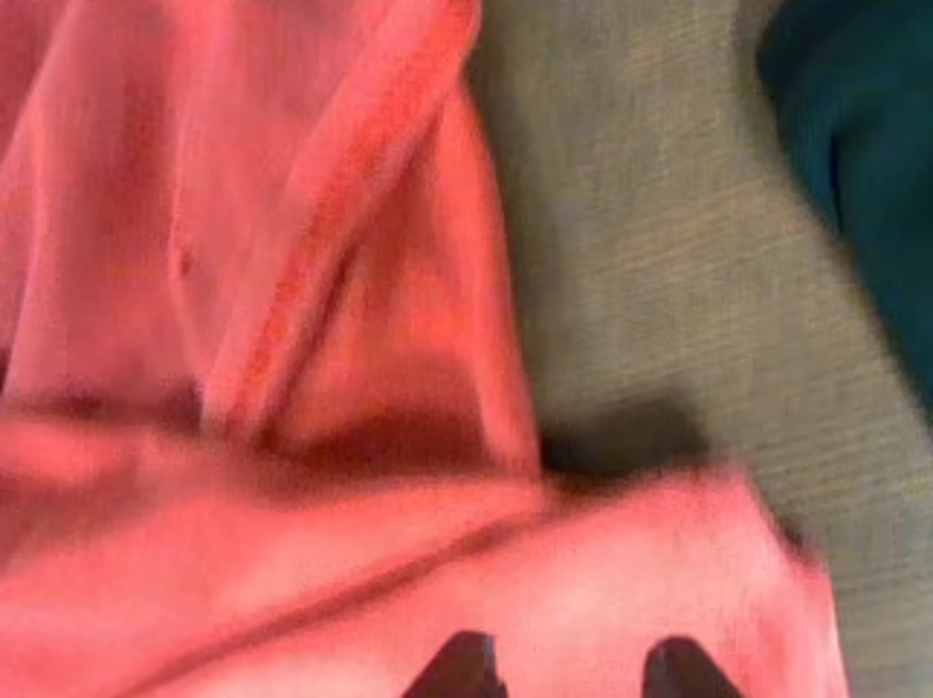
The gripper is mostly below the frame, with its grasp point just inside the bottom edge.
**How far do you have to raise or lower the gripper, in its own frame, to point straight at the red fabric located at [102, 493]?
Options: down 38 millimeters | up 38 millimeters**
down 38 millimeters

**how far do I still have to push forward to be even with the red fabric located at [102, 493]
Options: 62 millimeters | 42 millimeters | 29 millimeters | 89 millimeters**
89 millimeters

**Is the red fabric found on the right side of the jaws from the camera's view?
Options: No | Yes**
No

